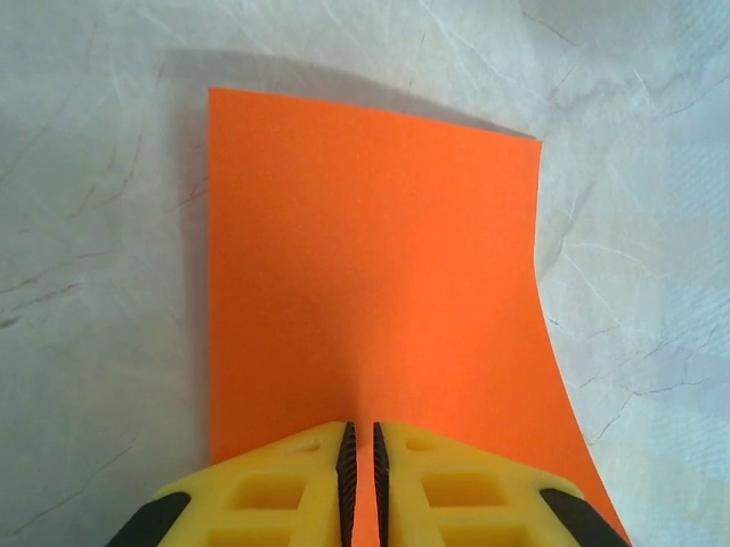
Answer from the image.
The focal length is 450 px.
Determine whether pixel (398,418) is located at a distance greater than 0.2 meters from the camera. No
What is the true 3D distance from pixel (577,206) to pixel (625,67)? Answer in m. 0.052 meters
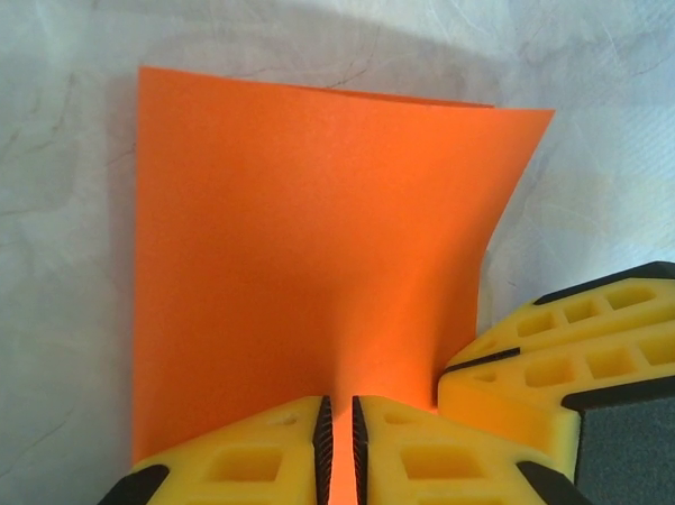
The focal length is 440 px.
Determine whether pixel (300,46) is located at a distance greater than 0.039 meters from the camera. Yes
What is the true 3D distance from pixel (444,306) to pixel (626,211)? Answer in m. 0.126 meters
